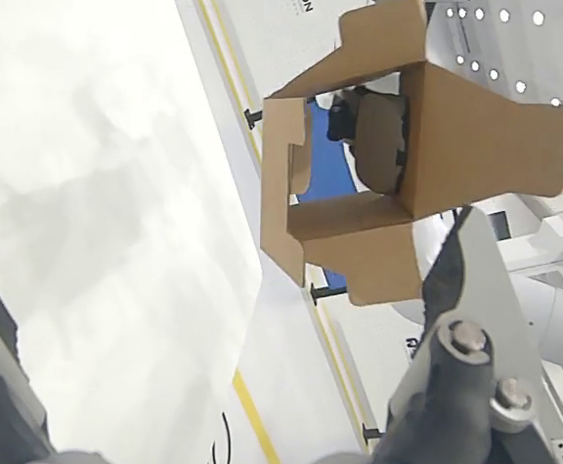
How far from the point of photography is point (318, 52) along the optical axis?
115.48 inches

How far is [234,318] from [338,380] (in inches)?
128.41

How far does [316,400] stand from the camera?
123.27 inches

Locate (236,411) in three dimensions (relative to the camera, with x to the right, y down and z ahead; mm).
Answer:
(-197, 766, 2059)

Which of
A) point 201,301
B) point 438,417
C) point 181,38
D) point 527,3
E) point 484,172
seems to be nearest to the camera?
point 438,417

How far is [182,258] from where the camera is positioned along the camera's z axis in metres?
0.542

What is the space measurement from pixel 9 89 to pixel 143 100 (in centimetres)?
21.8

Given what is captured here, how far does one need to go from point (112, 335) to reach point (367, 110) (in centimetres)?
27.1

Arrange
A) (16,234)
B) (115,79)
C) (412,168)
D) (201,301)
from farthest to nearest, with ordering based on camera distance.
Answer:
1. (201,301)
2. (115,79)
3. (16,234)
4. (412,168)

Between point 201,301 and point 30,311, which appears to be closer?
point 30,311

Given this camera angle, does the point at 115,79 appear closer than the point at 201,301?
Yes

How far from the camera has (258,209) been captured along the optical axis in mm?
3017

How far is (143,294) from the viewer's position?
44.4 cm

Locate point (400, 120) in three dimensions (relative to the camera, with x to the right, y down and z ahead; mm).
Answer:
(61, -57, 245)

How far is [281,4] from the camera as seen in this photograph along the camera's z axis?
2.830 meters

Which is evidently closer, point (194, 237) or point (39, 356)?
point (39, 356)

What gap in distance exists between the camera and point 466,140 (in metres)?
0.212

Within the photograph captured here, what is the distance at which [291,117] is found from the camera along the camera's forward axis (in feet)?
0.749

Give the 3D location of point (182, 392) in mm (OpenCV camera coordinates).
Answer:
(-102, 164, 485)

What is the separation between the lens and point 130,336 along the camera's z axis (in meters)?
0.409

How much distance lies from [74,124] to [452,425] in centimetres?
38.6

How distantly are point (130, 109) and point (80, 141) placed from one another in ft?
0.365

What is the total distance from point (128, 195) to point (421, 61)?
0.321m
